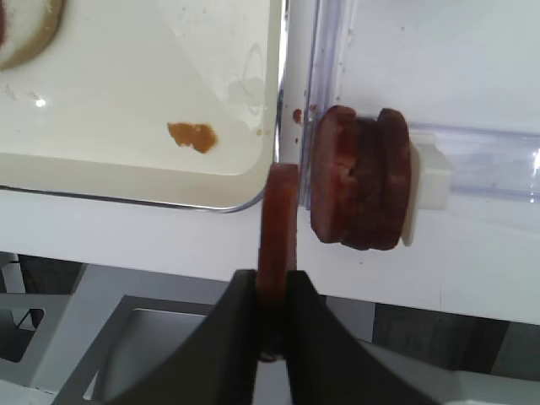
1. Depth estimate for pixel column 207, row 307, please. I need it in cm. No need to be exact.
around 49 centimetres
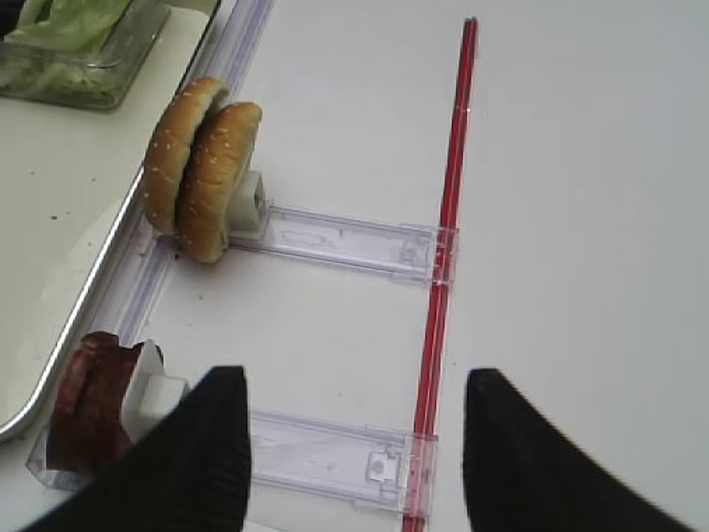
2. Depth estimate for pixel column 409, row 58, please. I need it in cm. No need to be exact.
around 50 centimetres
